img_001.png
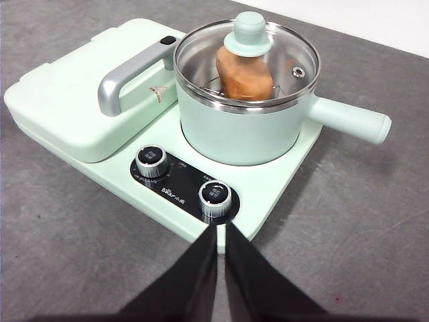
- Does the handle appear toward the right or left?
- Right
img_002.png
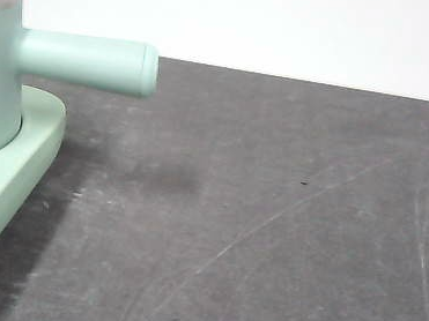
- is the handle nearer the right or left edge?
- Left
